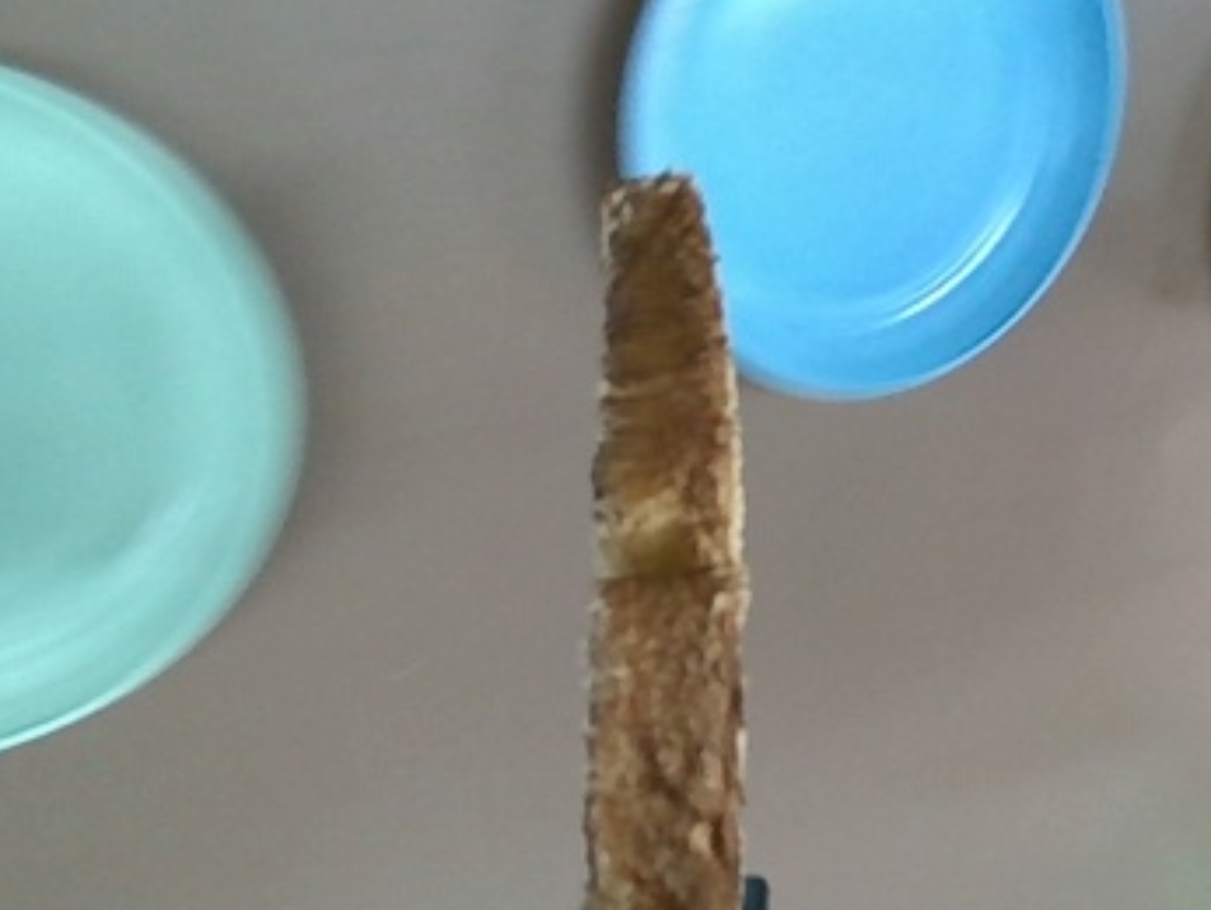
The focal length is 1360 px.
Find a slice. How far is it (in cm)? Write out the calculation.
Pixel: (673, 607)
Edge pixels: (595, 595), (745, 601)
Size in pixels = sqrt((745 - 595)**2 + (601 - 595)**2) = 150 px
Physical size ~ 1.4 cm
Distance from the camera = focal length * physical size / size in pixels = 1360 * 1.4 / 150 = 12.7 cm
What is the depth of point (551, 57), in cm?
42.6
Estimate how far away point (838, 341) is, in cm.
50.1
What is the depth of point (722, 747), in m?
0.126
